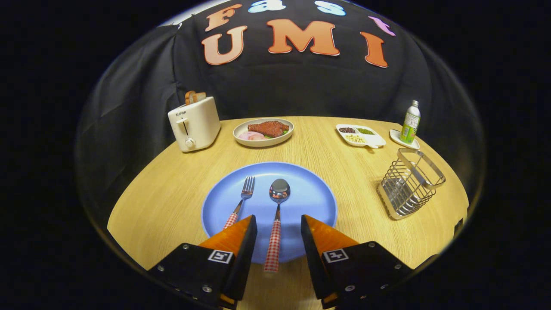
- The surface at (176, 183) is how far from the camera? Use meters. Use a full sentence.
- The depth of the surface at (176, 183) is 0.272m.
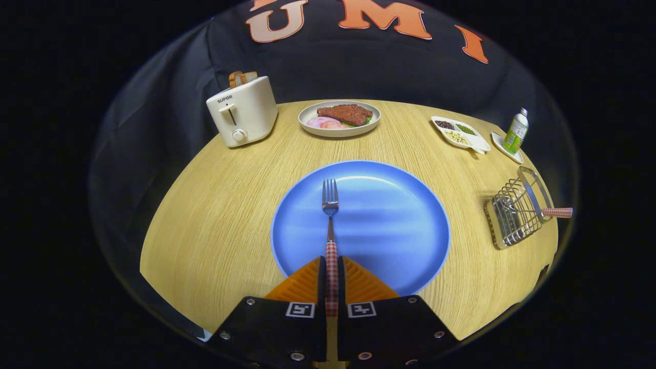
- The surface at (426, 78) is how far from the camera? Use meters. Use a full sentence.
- The depth of the surface at (426, 78) is 0.417m.
